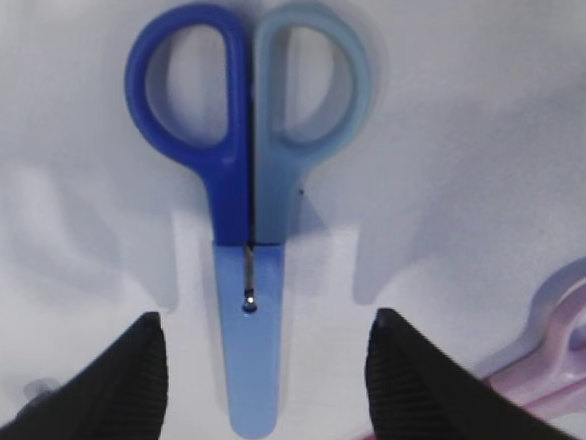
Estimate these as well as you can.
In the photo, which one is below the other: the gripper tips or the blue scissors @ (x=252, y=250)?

the gripper tips

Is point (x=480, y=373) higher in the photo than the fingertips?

no

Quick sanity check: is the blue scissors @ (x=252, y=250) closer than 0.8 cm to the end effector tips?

no

